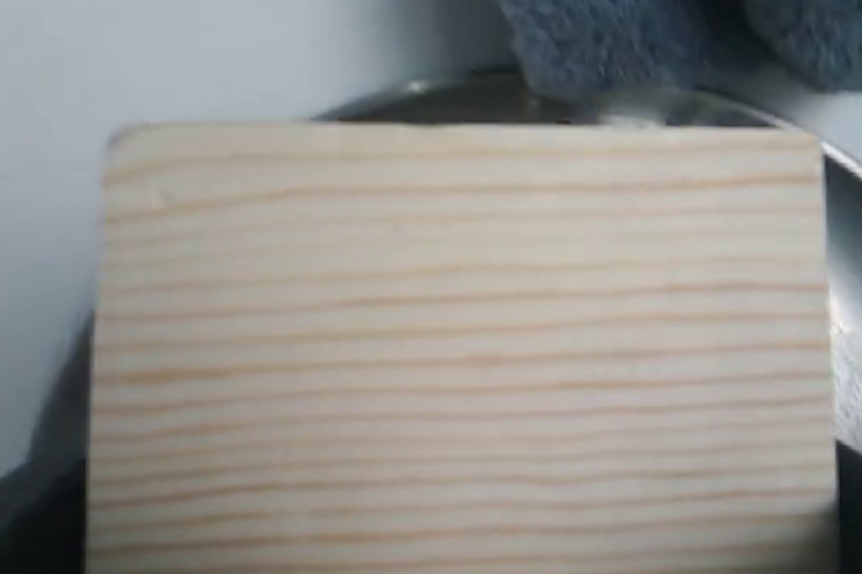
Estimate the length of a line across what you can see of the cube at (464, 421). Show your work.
Physical size ≈ 7.0 cm
Opposite edges: (91, 421), (830, 421)
Apparent size = 830 - 91 = 739 px
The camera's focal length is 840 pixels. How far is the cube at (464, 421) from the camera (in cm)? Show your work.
Depth = focal length × physical size / apparent size = 840 × 7.0 / 739 = 8.0 cm
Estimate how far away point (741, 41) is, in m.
0.197
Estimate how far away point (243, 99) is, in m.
0.233
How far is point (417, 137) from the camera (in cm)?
8.2
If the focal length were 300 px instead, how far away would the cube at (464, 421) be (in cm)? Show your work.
Depth = focal length × physical size / apparent size = 300 × 7.0 / 739 = 2.8 cm
